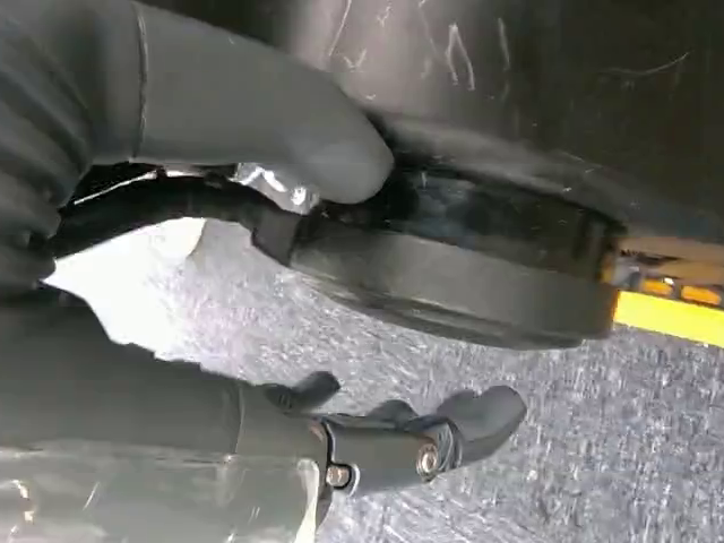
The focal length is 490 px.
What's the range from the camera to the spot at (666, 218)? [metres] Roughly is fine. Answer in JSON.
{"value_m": 0.12}
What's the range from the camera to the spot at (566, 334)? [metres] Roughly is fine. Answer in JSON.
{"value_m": 0.11}
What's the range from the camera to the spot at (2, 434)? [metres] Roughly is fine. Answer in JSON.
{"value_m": 0.07}
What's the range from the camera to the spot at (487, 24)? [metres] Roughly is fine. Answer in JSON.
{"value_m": 0.10}
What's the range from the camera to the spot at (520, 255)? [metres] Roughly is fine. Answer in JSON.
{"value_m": 0.11}
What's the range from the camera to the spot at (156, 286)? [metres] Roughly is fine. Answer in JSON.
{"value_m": 1.20}
